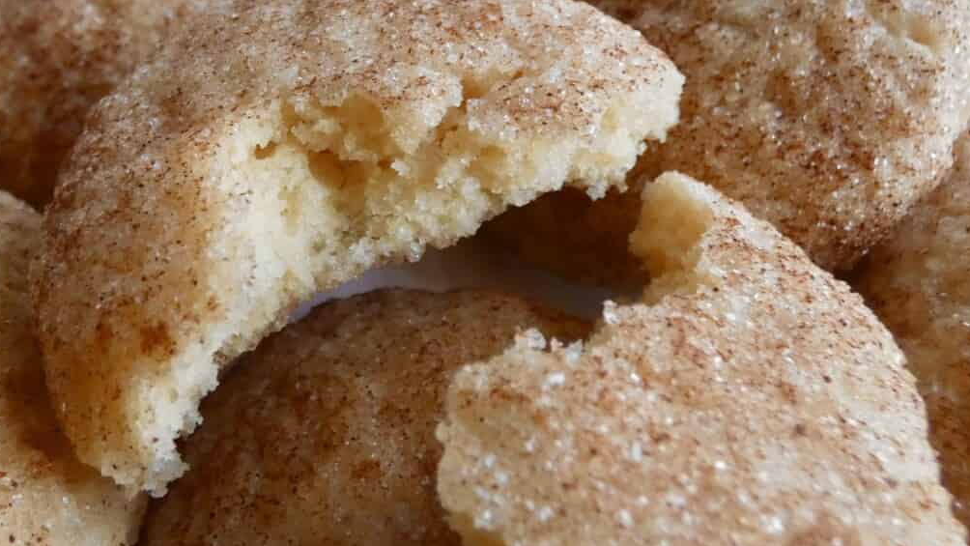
Please report the distance between the lens and the bitten cookie @ [308, 173]. In metres, please. Round it. Number only.
=> 0.17
How far into the scene is pixel [662, 359], counting from the camera, in metres? Round it. Number only.
=> 0.15
How far apart, point to point, are pixel [805, 503] and the bitten cookie @ [308, 173], in metres? Round it. Number only.
=> 0.06
Length of the straight line joining pixel [471, 174] and pixel [662, 359], in metres? Round it. Number only.
=> 0.03
What's the camera's distance to pixel [805, 503], in metres? Round it. Number only.
=> 0.14
What's the distance to pixel [471, 174] from the camera position, in metres? Round it. Number only.
=> 0.16
is pixel [137, 28] closer than 0.36 m to the camera
(Y/N)
=> Y
